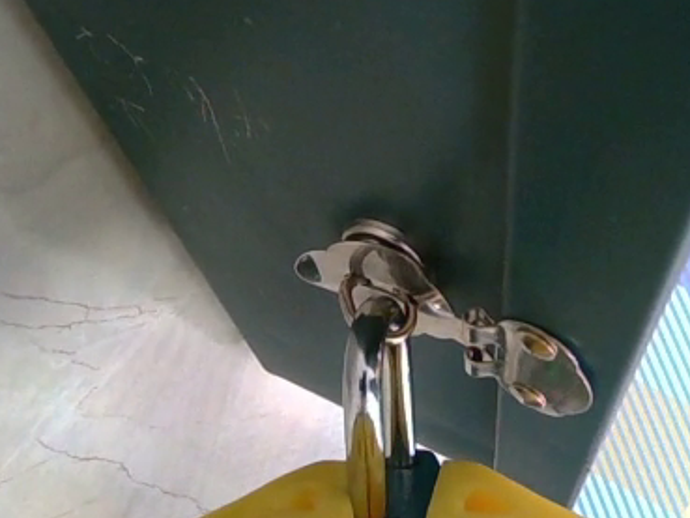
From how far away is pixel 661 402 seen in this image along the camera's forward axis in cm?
60.6

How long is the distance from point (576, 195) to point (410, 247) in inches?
1.04

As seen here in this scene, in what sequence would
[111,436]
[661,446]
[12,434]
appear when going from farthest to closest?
[661,446] → [111,436] → [12,434]

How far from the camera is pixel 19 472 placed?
0.411 feet

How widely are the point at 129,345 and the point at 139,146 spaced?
45mm

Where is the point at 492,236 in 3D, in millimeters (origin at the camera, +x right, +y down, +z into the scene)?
(16, -2, 77)

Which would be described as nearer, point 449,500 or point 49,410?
point 449,500

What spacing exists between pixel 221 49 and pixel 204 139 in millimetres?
20

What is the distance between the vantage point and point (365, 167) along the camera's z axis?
0.260 ft

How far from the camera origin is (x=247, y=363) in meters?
0.180

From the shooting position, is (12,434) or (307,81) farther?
(12,434)

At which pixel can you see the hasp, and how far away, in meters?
(444, 322), 0.097 meters

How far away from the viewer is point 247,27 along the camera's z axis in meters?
0.070

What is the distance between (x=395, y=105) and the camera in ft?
0.223

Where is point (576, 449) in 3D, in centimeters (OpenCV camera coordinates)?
(3.7, 3.0, 11.5)

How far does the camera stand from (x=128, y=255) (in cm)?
12.6

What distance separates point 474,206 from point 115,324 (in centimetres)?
7.9

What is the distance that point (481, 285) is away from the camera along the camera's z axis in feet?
0.284
